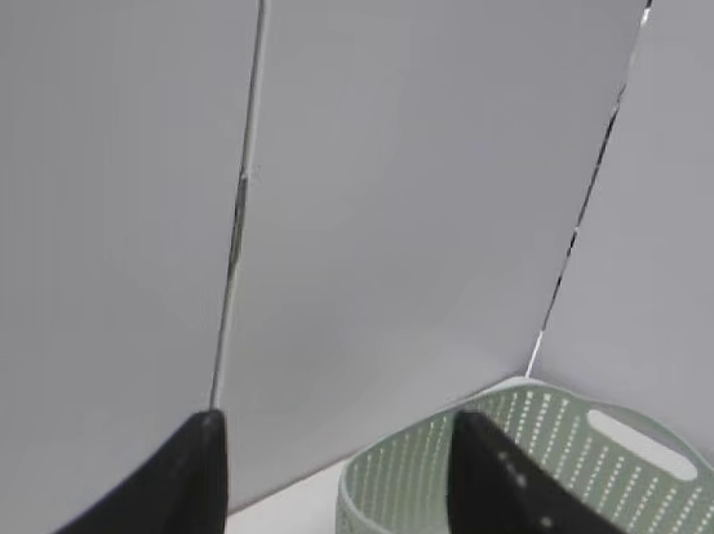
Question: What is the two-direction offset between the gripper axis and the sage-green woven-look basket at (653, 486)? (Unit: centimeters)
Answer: Move the gripper 19.0 cm to the right and 16.9 cm down.

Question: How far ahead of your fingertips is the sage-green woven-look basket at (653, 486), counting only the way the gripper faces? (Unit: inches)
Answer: Approximately 8.3 in.

